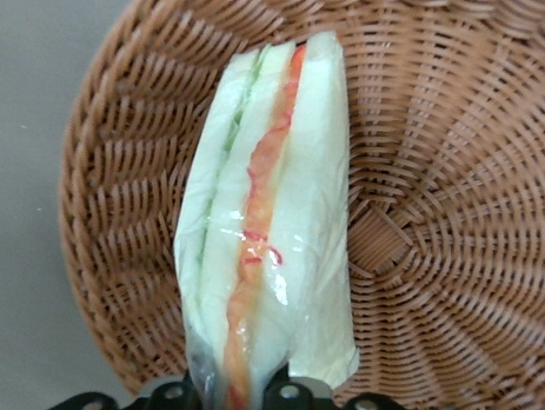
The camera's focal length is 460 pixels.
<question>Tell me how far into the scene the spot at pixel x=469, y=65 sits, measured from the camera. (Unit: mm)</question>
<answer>198 mm</answer>
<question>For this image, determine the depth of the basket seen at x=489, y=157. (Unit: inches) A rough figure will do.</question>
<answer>8 in</answer>
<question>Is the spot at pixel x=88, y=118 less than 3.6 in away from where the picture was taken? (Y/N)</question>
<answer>N</answer>
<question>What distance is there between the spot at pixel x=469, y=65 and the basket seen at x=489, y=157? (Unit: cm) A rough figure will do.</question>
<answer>4 cm</answer>
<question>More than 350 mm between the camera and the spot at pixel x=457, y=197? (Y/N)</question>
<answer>N</answer>
